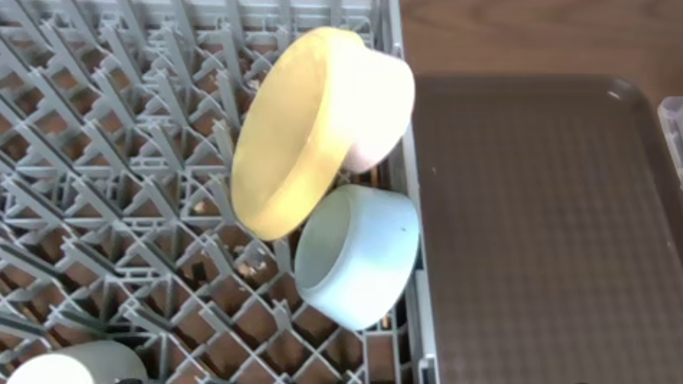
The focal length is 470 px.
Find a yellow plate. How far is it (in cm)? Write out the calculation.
Location: (294, 138)
Endpoints: (250, 227), (347, 32)
Apparent size = √((347 − 250)² + (227 − 32)²) = 218 px
Physical size ≈ 16.4 cm
Depth = focal length × physical size / apparent size = 470 × 16.4 / 218 = 35.4 cm
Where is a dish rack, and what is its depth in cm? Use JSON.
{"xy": [74, 91], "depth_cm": 48.6}
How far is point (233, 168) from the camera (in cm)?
42.7
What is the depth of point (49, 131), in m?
0.473
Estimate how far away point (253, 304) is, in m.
0.430
